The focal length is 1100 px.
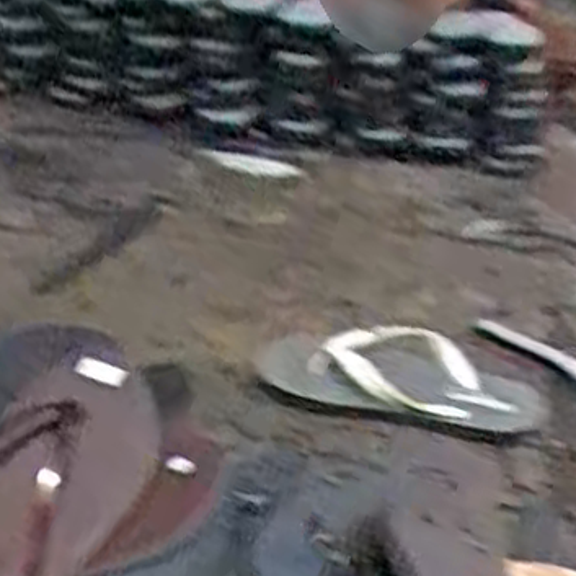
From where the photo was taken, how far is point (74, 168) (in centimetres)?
146.0

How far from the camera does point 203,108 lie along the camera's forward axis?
155.1 cm

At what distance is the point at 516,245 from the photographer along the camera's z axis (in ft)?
4.217

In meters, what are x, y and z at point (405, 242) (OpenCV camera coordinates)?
(0.138, -0.053, 1.283)

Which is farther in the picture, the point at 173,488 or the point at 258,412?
the point at 258,412

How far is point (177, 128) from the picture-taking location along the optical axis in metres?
1.538

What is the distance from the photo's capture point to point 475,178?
144.6 centimetres

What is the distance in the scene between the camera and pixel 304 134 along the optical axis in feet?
5.119

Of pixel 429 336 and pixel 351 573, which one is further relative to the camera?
pixel 429 336

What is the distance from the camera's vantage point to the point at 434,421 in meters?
0.925

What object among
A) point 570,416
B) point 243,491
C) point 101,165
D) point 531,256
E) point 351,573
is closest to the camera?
point 351,573

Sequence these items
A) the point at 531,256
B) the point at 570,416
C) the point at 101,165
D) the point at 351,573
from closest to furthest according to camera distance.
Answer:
1. the point at 351,573
2. the point at 570,416
3. the point at 531,256
4. the point at 101,165

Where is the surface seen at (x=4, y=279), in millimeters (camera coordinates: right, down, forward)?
(-303, -7, 1217)

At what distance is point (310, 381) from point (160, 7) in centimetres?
80.5

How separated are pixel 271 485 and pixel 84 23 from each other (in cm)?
103.2

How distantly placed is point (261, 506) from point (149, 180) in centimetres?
74.6

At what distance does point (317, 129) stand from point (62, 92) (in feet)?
1.196

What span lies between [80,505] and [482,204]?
852 millimetres

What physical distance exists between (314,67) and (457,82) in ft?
0.700

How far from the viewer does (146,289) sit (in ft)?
3.981

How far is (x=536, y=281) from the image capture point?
126.6cm

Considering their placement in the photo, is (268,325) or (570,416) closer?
(570,416)

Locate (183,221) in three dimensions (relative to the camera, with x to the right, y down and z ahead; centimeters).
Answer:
(-12.1, -7.7, 131.4)
